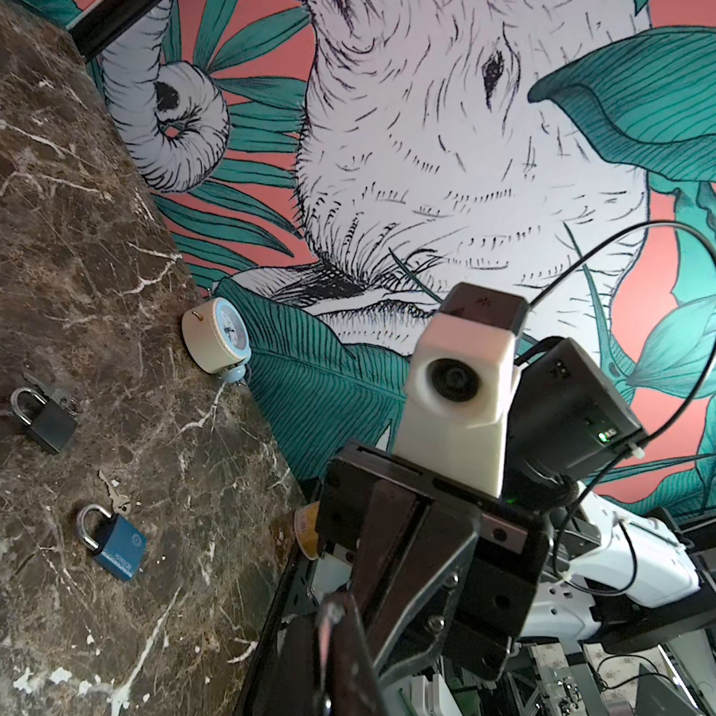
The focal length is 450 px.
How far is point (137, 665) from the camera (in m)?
0.347
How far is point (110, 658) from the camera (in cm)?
32.9
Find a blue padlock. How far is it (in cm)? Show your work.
Location: (118, 550)
Edge pixels: (79, 511), (139, 566)
Span in the image = sqrt((139 - 79)^2 + (566 - 511)^2) = 81 px
True span: about 6.2 cm
Depth = focal length * true span / span in the image = 450 * 6.2 / 81 = 34.4 cm
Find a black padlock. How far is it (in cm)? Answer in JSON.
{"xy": [51, 427], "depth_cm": 34.1}
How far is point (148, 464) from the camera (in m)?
0.437
